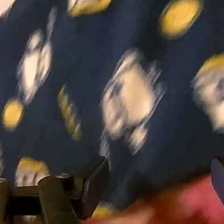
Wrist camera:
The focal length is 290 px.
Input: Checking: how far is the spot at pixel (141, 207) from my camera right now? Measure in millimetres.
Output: 169 millimetres.
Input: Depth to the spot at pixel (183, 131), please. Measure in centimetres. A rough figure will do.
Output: 16 centimetres.
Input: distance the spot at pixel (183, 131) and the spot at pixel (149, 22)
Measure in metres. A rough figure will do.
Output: 0.08 metres.
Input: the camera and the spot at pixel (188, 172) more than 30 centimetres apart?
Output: No.
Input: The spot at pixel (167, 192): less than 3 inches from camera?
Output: No.
